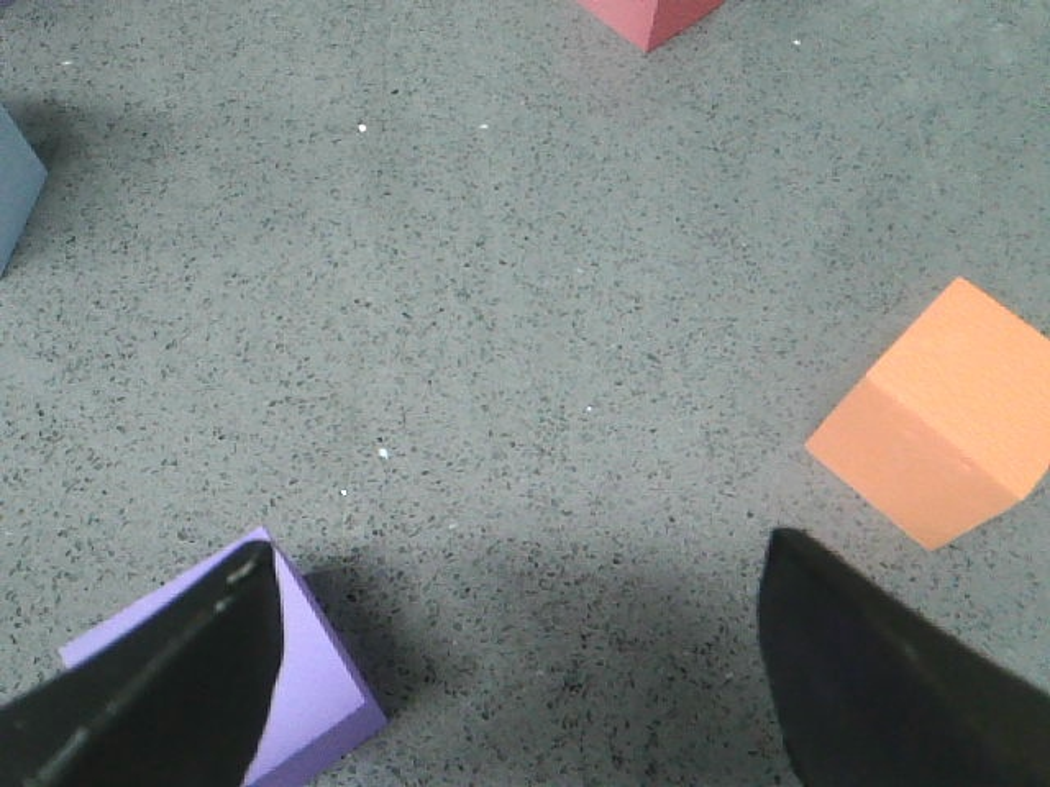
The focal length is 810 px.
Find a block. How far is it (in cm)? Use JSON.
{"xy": [939, 438], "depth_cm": 26.2}
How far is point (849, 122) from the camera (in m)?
0.408
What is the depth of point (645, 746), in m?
0.270
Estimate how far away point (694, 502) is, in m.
0.311
